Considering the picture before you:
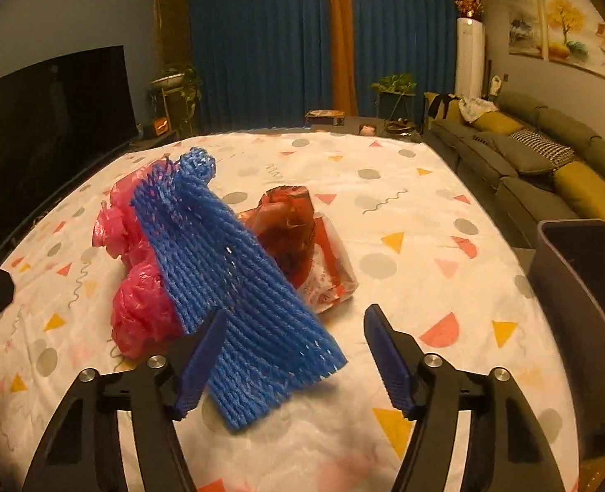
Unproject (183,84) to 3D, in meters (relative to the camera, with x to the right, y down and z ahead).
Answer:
(-1.018, -1.411, 1.733)

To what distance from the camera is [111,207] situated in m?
0.155

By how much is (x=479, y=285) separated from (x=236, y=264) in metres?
0.197

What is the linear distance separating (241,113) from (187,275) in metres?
3.247

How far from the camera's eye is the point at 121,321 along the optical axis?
0.122m

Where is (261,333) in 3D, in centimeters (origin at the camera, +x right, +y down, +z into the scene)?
(-2.1, 4.5, 12.6)

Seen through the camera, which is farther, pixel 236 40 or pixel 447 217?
pixel 236 40

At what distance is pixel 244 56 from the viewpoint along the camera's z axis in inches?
93.22

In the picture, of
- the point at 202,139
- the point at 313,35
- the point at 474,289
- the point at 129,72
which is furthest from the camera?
the point at 313,35

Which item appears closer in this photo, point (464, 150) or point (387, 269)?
point (387, 269)

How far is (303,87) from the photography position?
2.596 m

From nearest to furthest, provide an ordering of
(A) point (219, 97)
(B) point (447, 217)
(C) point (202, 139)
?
(B) point (447, 217) → (C) point (202, 139) → (A) point (219, 97)

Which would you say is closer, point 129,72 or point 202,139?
point 202,139

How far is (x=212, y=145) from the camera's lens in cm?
48.0

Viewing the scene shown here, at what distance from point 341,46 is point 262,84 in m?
1.040

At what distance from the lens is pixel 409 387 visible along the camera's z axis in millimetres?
65

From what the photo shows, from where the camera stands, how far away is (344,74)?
95.71 inches

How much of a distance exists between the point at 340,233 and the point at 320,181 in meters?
0.111

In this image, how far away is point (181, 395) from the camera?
0.061 meters

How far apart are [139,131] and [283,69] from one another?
5.897 ft

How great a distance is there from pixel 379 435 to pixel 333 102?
3154 millimetres

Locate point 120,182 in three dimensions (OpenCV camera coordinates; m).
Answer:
(-0.144, -0.051, 0.163)

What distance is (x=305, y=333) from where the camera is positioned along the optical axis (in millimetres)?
121
